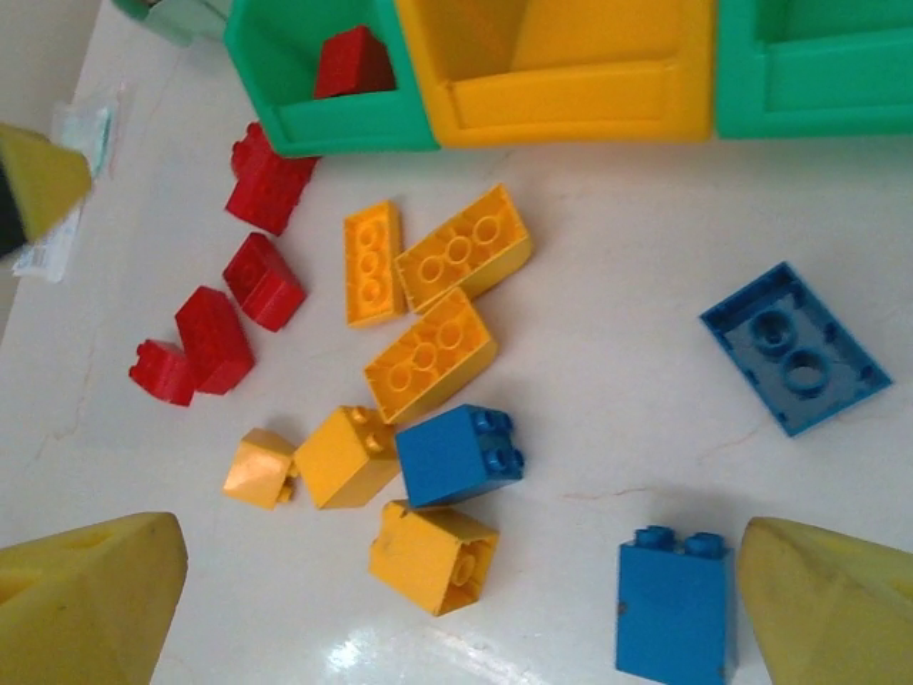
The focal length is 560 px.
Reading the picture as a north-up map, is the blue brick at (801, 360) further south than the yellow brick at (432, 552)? no
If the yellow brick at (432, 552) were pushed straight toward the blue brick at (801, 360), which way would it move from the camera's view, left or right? right
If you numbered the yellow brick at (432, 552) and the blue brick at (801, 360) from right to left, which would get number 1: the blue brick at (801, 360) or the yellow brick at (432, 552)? the blue brick
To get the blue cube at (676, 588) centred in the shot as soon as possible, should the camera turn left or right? right
